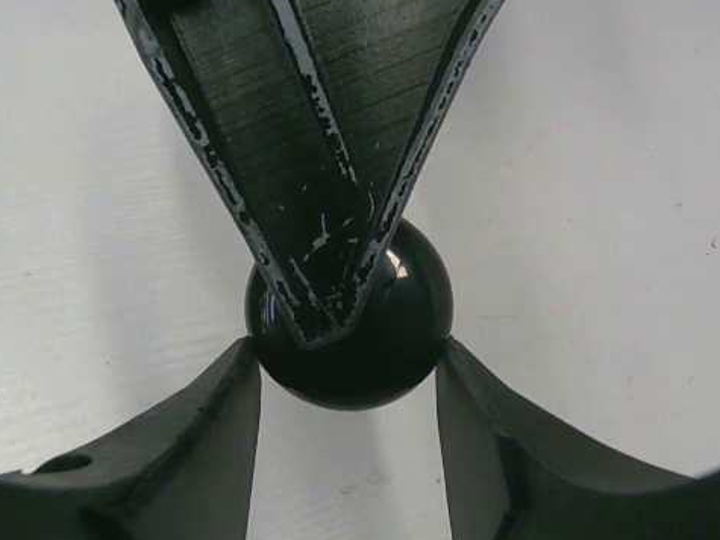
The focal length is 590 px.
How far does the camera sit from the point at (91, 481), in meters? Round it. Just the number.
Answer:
0.06
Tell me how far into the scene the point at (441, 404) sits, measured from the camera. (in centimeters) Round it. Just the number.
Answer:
14
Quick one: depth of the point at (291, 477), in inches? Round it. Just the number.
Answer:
9
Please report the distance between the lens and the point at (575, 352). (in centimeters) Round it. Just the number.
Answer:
28
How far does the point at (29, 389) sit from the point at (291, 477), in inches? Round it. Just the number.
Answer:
4
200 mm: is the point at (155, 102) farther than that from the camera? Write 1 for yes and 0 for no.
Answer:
1
